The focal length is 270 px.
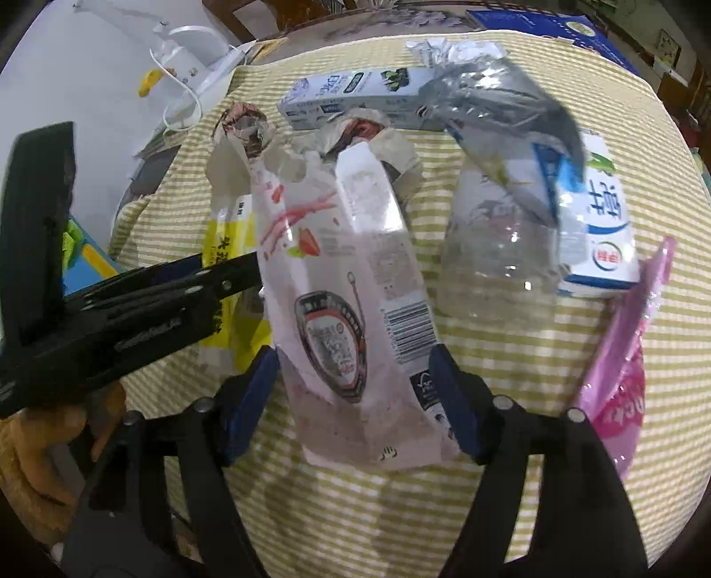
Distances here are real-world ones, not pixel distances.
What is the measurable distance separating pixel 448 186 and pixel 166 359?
0.28m

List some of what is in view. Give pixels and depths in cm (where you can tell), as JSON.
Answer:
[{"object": "pink snack pouch", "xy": [351, 311], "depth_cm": 11.6}, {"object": "crushed clear bottle", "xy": [502, 249]}]

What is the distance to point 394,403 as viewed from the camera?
0.11m

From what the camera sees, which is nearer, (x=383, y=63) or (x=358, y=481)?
(x=358, y=481)

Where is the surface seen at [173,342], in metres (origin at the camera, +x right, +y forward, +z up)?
(-0.062, 0.079, -0.022)

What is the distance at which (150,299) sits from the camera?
0.282 feet

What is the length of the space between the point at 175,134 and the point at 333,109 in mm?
302

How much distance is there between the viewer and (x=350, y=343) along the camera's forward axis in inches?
4.50

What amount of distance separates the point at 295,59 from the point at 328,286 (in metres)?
0.40

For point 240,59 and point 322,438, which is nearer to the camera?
point 322,438

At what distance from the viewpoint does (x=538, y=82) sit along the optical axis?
0.17 metres

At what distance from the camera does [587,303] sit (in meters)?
0.12

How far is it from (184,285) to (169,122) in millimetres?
393

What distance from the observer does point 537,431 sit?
61mm

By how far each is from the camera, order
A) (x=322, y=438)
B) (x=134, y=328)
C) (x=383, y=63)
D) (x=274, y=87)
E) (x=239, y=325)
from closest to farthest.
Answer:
(x=134, y=328), (x=322, y=438), (x=239, y=325), (x=383, y=63), (x=274, y=87)

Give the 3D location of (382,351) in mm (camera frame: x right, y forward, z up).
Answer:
(13, 114, -31)

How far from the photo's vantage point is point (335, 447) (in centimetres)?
11.3

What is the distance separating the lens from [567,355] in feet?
0.38
